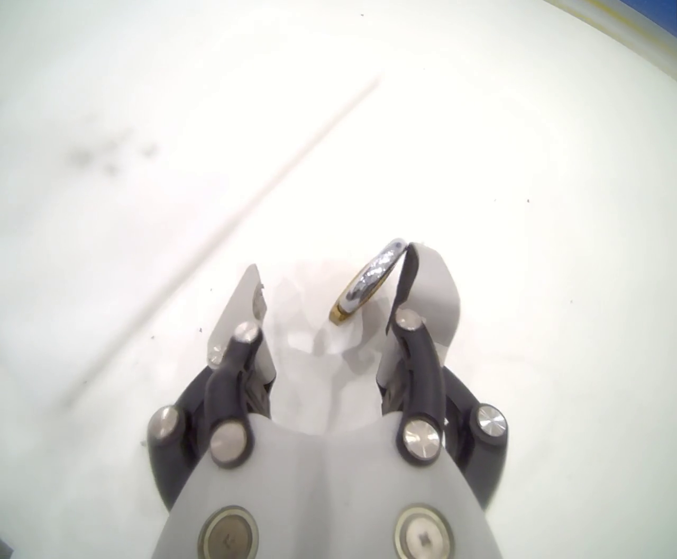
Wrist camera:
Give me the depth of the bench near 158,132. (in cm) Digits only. 16.8
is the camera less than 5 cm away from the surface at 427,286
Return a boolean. false
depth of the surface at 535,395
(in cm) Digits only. 14.5
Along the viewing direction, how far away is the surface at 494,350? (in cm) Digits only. 15.0
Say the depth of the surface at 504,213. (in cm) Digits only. 17.3
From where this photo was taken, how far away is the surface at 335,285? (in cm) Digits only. 15.3
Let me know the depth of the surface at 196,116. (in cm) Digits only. 17.3
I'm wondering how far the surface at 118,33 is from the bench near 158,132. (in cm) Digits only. 12.1
